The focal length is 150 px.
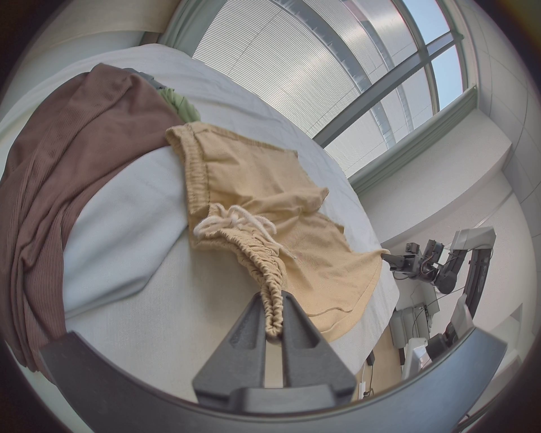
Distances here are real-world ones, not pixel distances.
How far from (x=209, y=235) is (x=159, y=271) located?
0.074 metres

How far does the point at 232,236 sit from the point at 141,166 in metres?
0.126

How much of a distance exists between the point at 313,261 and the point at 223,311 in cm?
18.0

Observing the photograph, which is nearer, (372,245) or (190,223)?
(190,223)

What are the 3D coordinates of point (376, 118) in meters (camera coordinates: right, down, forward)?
(1.089, -1.012, 1.121)

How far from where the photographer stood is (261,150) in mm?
376

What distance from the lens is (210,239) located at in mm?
122

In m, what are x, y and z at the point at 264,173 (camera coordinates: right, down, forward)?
(-0.013, -0.095, 0.316)

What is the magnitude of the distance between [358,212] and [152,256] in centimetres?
104.8

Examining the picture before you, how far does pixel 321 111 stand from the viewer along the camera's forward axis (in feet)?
3.766

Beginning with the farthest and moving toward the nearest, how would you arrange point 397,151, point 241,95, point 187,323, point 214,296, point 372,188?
1. point 372,188
2. point 397,151
3. point 241,95
4. point 214,296
5. point 187,323

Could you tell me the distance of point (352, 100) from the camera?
41.68 inches

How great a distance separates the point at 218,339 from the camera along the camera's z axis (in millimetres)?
122

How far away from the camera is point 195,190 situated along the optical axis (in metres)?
0.164

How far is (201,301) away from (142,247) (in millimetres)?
82

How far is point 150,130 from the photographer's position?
0.472ft

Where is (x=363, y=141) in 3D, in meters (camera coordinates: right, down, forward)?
(1.038, -0.847, 1.357)

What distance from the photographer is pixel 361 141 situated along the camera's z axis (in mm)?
1364

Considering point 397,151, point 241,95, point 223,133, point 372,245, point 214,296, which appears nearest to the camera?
point 214,296

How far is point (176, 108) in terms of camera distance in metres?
0.191

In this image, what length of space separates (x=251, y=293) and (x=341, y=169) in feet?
5.334

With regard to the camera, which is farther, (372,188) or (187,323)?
(372,188)

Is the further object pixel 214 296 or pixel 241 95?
pixel 241 95
